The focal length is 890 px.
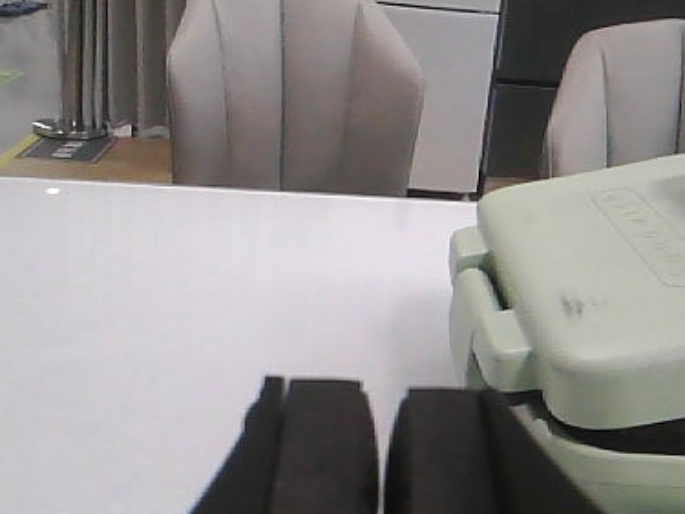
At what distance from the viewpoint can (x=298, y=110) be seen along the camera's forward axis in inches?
69.12

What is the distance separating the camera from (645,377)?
37.8cm

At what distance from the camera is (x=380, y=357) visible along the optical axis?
1.936ft

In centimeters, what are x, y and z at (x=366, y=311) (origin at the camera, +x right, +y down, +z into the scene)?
(1.8, 4.0, 65.7)

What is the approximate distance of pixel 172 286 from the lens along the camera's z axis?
676 millimetres

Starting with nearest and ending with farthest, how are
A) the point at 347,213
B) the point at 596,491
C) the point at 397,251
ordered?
the point at 596,491 < the point at 397,251 < the point at 347,213

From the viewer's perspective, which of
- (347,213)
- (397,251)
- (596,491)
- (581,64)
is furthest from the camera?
(581,64)

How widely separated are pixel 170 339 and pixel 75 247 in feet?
0.606

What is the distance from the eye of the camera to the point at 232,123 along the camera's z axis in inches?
66.94

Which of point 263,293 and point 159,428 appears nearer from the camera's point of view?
point 159,428

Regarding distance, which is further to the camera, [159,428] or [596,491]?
[159,428]

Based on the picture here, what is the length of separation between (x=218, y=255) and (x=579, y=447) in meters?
0.415

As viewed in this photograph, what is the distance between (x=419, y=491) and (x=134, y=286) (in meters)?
0.599

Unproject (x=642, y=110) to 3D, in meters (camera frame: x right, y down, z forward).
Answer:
(0.470, -0.229, 1.378)

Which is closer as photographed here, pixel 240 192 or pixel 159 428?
pixel 159 428

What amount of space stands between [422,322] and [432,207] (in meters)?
0.282

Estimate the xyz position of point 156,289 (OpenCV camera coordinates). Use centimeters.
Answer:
(-13.6, 2.4, 66.7)

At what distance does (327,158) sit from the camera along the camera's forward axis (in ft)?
5.831

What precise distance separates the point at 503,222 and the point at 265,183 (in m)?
1.255

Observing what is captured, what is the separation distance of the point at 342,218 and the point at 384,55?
0.913 meters

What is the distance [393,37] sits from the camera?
5.631ft

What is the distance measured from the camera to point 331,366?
57.2 cm

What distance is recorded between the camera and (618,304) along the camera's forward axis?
418mm
